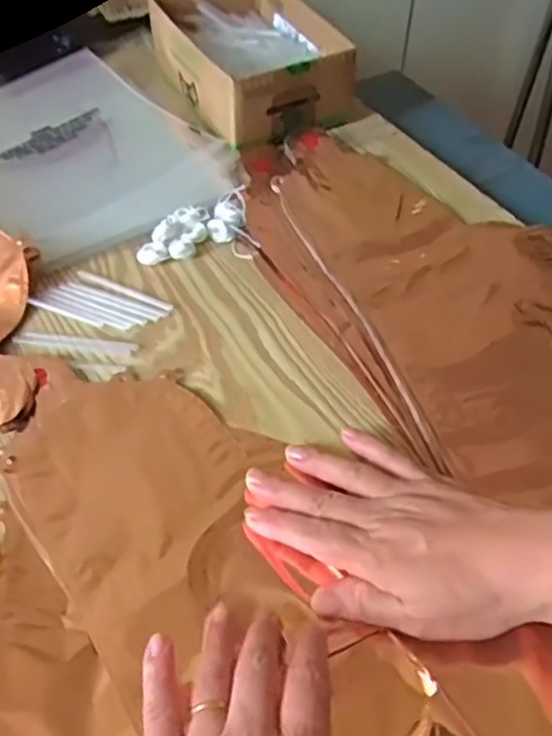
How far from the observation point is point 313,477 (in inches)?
16.17

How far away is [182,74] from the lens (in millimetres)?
685

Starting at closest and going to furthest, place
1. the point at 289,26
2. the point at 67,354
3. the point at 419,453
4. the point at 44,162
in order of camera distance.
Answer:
1. the point at 419,453
2. the point at 67,354
3. the point at 44,162
4. the point at 289,26

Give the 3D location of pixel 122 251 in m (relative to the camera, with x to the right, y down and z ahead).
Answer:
(-0.120, -0.092, 0.566)

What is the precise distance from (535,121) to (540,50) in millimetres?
127

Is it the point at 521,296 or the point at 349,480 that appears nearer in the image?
the point at 349,480

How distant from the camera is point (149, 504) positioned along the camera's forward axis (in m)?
0.41

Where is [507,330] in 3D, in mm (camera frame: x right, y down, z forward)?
(160, -26, 491)

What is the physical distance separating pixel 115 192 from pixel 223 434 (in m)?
0.28

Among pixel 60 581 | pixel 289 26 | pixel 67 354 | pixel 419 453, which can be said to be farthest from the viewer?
pixel 289 26

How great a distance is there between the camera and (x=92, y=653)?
0.35 meters

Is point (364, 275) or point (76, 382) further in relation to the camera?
point (364, 275)

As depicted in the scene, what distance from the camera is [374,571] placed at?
1.152ft

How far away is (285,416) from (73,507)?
0.14 metres

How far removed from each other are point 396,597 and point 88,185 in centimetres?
44.9

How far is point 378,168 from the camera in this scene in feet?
2.04

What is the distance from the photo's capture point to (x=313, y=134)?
0.64 meters

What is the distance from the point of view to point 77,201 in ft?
2.01

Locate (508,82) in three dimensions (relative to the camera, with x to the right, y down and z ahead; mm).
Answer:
(422, -518, 1298)

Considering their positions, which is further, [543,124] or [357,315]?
[543,124]

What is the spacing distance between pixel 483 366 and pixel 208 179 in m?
0.29

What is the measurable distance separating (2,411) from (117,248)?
17.8 centimetres

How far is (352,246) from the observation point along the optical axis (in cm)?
55.3
